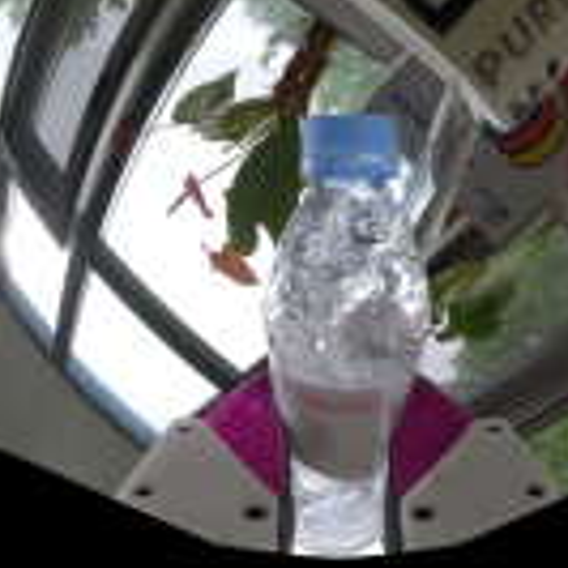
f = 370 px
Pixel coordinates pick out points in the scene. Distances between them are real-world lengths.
How far is the spot at 523,271 away from the spot at 535,207? Round it. Reply in plain English. That's roughly 0.07 m.
Which is closer to where the photo was taken from, the spot at 523,271 or the spot at 61,301? Reply in plain English. The spot at 523,271 is closer.
At what distance from the camera does the spot at 535,207 appear? Round it. Reply in plain English. The depth is 0.32 m.
In the actual world, the spot at 190,313 is how far from the spot at 61,301? Round it. Reply in plain English. approx 0.72 m
